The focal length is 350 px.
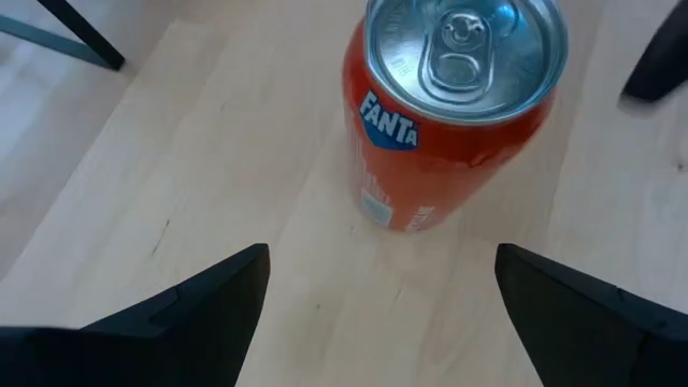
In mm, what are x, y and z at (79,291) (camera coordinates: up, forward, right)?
(-55, 198, -154)

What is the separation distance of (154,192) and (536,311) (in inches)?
8.32

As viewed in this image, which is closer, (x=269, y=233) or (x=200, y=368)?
(x=200, y=368)

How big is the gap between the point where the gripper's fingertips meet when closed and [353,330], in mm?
94

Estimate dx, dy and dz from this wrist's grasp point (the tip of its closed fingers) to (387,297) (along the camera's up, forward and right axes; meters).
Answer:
(-0.036, 0.082, 0.012)

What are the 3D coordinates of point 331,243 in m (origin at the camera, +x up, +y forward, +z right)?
(-0.027, 0.200, -0.009)

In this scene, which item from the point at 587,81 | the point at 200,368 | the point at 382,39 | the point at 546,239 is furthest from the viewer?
the point at 587,81

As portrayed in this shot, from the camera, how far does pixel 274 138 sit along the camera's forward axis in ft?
0.722

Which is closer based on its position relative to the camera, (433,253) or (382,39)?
(382,39)

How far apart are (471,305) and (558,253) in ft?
0.192

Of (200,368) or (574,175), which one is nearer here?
(200,368)

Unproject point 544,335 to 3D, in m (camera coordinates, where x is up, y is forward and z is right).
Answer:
(-0.033, 0.083, 0.047)

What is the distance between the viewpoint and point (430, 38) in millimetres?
94

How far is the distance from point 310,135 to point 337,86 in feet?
0.128

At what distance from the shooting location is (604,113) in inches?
8.54

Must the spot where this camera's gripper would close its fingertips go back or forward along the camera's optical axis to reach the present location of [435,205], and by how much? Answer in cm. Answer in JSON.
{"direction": "forward", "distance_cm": 3.3}

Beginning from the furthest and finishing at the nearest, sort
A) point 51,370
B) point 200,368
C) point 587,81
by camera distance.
point 587,81
point 200,368
point 51,370

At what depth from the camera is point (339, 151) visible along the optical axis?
0.216 metres

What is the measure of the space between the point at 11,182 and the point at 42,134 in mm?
35

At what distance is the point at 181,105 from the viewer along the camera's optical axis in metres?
0.229

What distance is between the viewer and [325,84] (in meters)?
0.229

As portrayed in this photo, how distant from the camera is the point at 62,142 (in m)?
0.225

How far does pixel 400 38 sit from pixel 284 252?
0.456ft

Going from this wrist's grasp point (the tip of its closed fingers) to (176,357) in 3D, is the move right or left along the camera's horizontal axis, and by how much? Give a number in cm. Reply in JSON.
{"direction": "left", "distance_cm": 4.0}

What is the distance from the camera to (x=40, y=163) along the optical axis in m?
0.221

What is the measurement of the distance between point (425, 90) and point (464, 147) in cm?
1.9

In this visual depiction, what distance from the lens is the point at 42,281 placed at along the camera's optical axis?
201 millimetres
